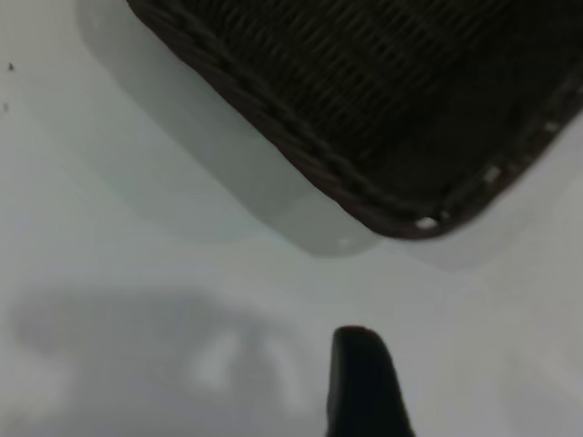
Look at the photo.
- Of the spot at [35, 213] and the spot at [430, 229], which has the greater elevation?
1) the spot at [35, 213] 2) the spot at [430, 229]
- 2
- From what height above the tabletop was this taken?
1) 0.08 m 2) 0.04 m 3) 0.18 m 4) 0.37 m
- 4
